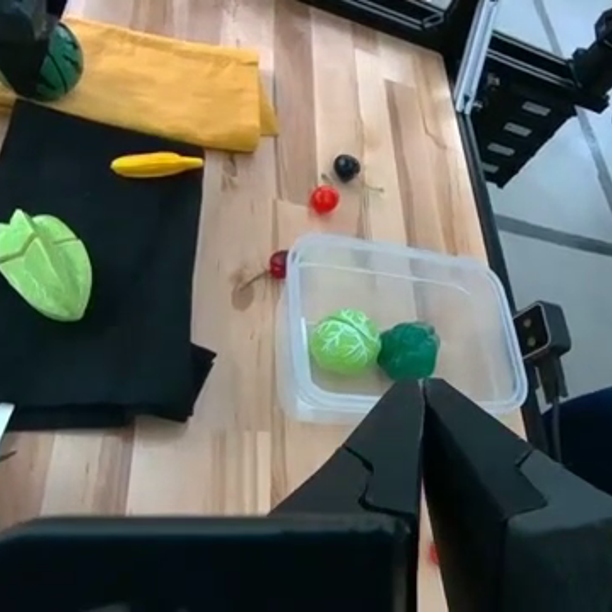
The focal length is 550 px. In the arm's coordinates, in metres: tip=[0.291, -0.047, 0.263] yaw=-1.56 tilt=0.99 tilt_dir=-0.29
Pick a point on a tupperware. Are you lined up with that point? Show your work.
Tupperware: at (487, 281)
Where the gripper would land, going straight down: (200, 576)
Error right in the picture: about 0.169 m
Error up in the picture: about 0.209 m
Picture right, in the arm's axes = (cos(yaw), sin(yaw)) = (cos(-1.56), sin(-1.56)) = (0.011, -1.000)
Picture up, in the arm's axes = (-sin(yaw), cos(yaw)) = (1.000, 0.011)
Move = error right * picture right + error up * picture up = 0.169 * (0.011, -1.000) + 0.209 * (1.000, 0.011) = (0.211, -0.167) m
Goal = tip + move = (0.291, -0.047) + (0.211, -0.167) = (0.502, -0.214) m
Length of the move = sqrt(0.211^2 + (-0.167)^2) = 0.269 m
Lined up (within 0.02 m)? 0.269 >= 0.02, so no
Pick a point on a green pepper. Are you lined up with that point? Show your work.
Green pepper: at (410, 347)
Where the gripper would land, going straight down: (200, 576)
Error right in the picture: about 0.117 m
Error up in the picture: about 0.155 m
Picture right, in the arm's axes = (cos(yaw), sin(yaw)) = (cos(-1.56), sin(-1.56)) = (0.011, -1.000)
Picture up, in the arm's axes = (-sin(yaw), cos(yaw)) = (1.000, 0.011)
Move = error right * picture right + error up * picture up = 0.117 * (0.011, -1.000) + 0.155 * (1.000, 0.011) = (0.156, -0.115) m
Goal = tip + move = (0.291, -0.047) + (0.156, -0.115) = (0.447, -0.162) m
Length of the move = sqrt(0.156^2 + (-0.115)^2) = 0.194 m
Lined up (within 0.02 m)? 0.194 >= 0.02, so no
